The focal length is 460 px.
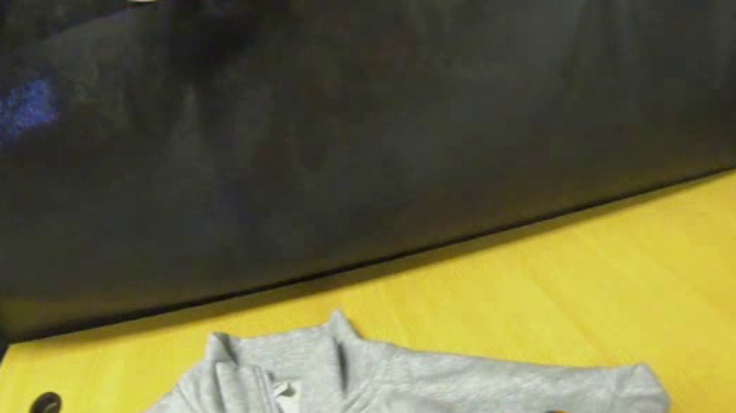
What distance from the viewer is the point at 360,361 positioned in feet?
1.024

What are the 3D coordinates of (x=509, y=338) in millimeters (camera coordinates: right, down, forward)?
(104, 114, 313)

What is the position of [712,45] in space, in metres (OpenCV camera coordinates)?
(0.357, -0.213, 0.352)

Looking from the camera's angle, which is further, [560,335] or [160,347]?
[160,347]

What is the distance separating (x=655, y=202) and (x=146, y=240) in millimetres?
542

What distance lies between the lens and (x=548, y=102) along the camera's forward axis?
392 millimetres

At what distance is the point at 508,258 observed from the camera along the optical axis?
15.99 inches

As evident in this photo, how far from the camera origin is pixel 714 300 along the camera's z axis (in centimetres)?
29.0

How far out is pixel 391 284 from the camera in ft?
1.335

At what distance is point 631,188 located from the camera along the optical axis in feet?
1.430

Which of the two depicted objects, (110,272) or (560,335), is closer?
(560,335)

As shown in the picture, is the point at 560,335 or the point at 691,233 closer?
the point at 560,335

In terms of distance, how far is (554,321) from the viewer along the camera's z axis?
318 millimetres

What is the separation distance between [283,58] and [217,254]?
0.649 ft

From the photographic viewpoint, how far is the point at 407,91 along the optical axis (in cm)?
36.7

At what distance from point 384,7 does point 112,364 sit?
432 mm

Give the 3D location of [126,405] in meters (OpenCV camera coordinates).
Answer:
(-0.219, 0.180, 0.309)

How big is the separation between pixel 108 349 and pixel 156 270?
11.7cm

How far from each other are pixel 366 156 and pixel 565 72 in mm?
207

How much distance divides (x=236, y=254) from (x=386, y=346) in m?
0.168

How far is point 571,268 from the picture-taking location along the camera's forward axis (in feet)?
1.227
